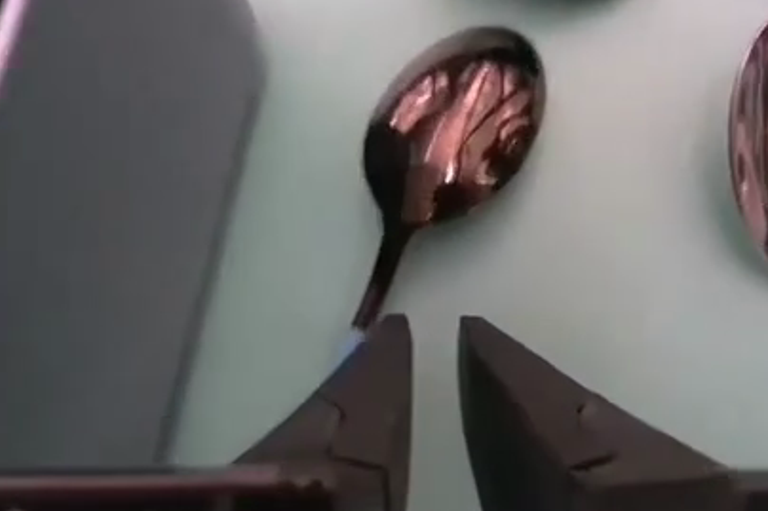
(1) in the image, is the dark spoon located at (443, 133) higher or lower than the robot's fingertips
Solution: higher
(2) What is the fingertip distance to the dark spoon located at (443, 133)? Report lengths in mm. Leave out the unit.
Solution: 43
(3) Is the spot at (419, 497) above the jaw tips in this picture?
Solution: no
